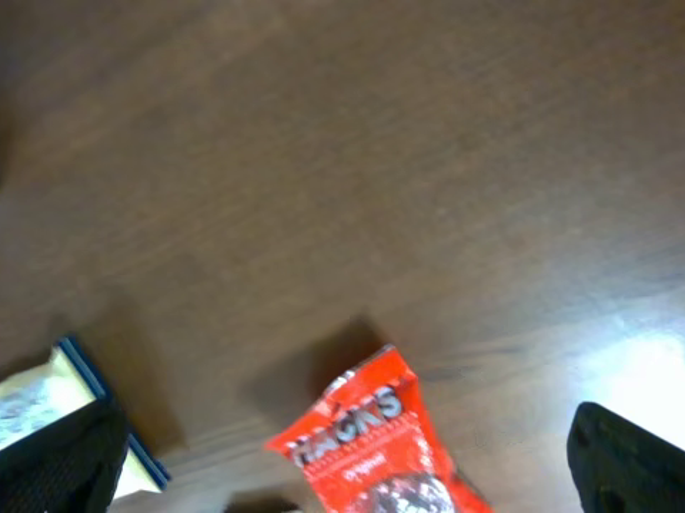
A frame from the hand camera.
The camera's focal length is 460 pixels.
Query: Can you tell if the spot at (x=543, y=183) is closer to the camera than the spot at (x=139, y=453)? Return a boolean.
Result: true
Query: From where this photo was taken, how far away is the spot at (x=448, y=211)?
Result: about 32.0 centimeters
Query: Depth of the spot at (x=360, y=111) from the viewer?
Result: about 31.9 centimeters
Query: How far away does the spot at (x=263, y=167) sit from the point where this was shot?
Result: about 33.3 centimeters
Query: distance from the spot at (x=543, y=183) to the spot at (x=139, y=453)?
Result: about 37.4 centimeters
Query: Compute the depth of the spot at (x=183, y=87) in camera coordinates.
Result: about 33.2 centimeters
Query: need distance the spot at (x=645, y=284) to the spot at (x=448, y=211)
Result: about 14.2 centimeters
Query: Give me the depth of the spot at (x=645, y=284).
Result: about 31.1 centimeters
